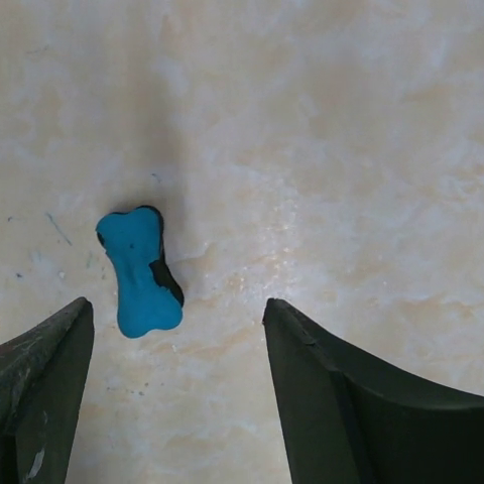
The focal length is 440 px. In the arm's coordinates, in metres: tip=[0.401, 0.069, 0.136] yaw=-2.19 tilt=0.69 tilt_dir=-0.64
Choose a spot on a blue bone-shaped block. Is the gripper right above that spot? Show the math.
Blue bone-shaped block: at (139, 269)
Spot straight below the gripper: (180, 244)
Offset right in the image ≈ -0.023 m
Offset up in the image ≈ -0.011 m
Image right, in the arm's axes = (cos(yaw), sin(yaw)) = (cos(-2.19), sin(-2.19)) = (-0.580, -0.814)
Image up, in the arm's axes = (-sin(yaw), cos(yaw)) = (0.814, -0.580)
Move = offset right × image right + offset up × image up = -0.023 × (-0.580, -0.814) + (-0.011) × (0.814, -0.580) = (0.004, 0.025) m
Goal = tip + move = (0.401, 0.069) + (0.004, 0.025) = (0.405, 0.094) m
Distance to move = √(0.004² + 0.025²) = 0.025 m
Lined up (within 0.02 m)? 0.025 ≥ 0.02, so no
